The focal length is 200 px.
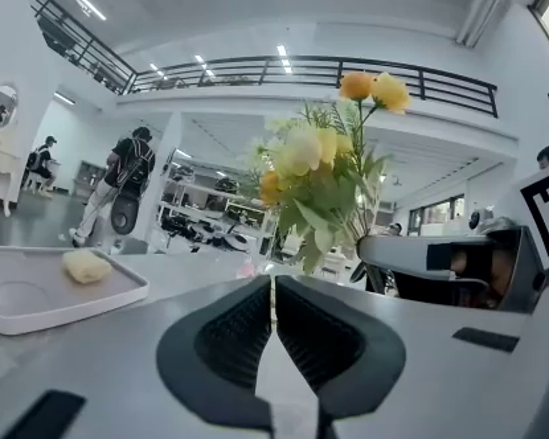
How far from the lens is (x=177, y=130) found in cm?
293.3

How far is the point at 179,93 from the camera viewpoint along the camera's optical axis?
2.830 metres

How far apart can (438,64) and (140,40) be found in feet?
22.016

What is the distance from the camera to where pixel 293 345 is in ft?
0.325

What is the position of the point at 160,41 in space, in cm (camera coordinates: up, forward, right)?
(425.1, 328.8, -286.7)

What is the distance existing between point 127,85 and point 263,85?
11.967 ft

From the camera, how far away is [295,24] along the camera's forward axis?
2671mm

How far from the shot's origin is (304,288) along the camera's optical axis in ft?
0.315

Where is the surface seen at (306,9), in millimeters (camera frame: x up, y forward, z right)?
(3633, 2312, 589)

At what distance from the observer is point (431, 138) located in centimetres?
195.9

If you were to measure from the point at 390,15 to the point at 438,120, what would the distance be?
216.5 cm

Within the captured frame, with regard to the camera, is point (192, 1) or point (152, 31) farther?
point (152, 31)

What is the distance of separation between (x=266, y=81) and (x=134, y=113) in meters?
2.852

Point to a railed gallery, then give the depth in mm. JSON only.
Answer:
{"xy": [283, 74], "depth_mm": 2609}

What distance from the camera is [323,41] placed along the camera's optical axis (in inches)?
102.99

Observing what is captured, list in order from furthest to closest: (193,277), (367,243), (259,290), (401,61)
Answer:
(401,61), (193,277), (367,243), (259,290)

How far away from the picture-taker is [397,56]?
2.311 metres
